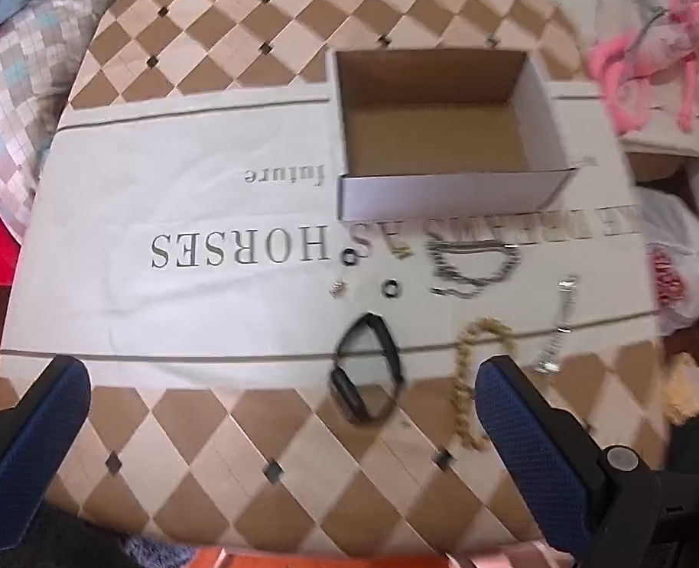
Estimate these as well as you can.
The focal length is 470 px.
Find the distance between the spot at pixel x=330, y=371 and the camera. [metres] ~0.336 metres.
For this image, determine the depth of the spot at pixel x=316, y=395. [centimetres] ~33.2 centimetres.
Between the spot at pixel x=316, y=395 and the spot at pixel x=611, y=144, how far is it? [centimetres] ~37.0 centimetres.
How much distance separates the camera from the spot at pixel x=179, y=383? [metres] ~0.328 metres.
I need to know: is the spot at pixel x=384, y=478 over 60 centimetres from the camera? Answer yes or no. No.
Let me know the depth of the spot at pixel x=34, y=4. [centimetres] ~40.7 centimetres.
